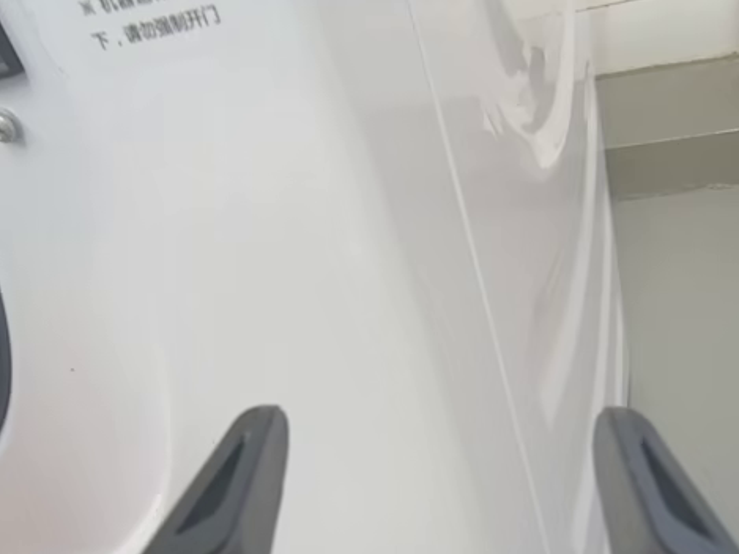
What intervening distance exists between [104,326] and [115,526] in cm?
9.7

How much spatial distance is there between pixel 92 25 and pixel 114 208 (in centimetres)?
4.6

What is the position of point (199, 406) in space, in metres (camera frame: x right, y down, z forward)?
(-0.045, 0.035, 0.207)

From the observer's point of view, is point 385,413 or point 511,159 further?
point 511,159

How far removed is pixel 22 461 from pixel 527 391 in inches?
7.26

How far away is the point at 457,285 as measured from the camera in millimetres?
197

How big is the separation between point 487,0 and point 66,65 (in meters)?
0.142

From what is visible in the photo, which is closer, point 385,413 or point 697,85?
point 385,413

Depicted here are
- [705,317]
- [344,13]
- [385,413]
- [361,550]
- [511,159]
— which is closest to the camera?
[344,13]

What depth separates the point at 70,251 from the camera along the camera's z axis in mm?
212

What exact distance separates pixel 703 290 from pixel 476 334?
0.580 metres

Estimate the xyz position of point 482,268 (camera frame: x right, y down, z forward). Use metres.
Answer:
(0.032, -0.002, 0.218)

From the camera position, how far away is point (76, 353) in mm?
237

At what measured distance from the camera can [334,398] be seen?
190 mm

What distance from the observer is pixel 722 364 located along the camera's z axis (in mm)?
628

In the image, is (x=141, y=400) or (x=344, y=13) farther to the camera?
(x=141, y=400)

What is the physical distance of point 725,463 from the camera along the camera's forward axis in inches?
21.59

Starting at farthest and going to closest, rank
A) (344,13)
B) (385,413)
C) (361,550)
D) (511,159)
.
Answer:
(511,159)
(361,550)
(385,413)
(344,13)

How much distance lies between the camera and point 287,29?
0.458 feet

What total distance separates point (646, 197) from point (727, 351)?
0.897 ft

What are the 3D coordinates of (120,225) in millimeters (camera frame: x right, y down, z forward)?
(-58, -12, 184)

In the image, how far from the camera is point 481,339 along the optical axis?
0.700ft

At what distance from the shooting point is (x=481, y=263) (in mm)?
218
